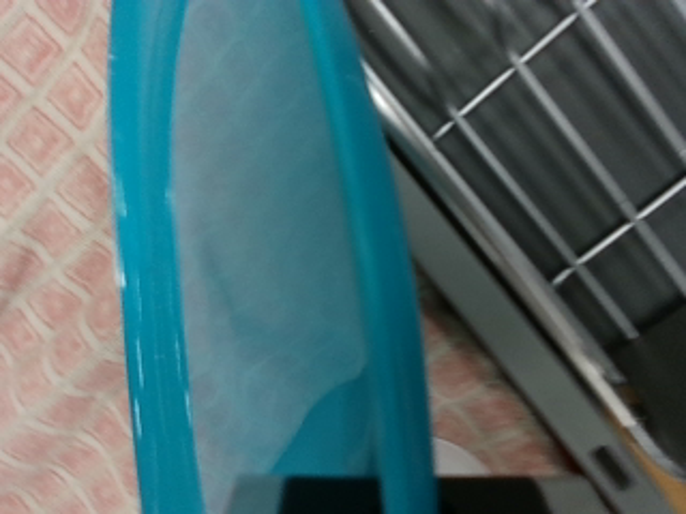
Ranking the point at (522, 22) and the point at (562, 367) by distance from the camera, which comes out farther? the point at (522, 22)
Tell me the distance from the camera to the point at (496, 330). about 9 inches
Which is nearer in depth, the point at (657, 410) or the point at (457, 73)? the point at (657, 410)
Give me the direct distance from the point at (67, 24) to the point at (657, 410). about 10 inches
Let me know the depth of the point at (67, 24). about 9 inches
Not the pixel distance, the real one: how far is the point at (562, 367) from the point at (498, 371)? about 1 inch
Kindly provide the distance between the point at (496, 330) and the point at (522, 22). about 5 inches
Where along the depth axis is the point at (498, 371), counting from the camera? about 10 inches
